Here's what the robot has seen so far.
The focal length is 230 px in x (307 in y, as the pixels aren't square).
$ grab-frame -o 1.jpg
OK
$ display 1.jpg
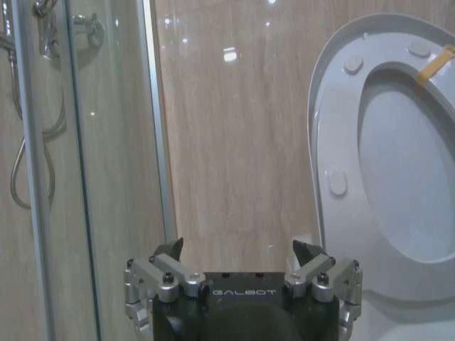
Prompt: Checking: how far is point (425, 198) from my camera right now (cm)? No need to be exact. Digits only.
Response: 45

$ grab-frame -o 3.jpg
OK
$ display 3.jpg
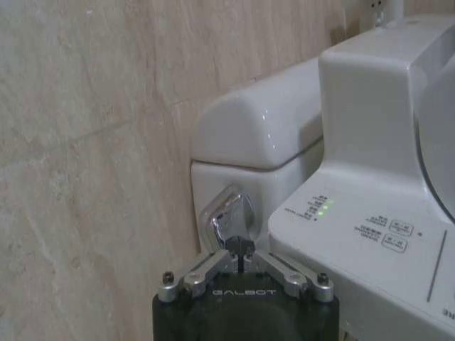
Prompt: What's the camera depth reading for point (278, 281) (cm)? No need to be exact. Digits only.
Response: 12

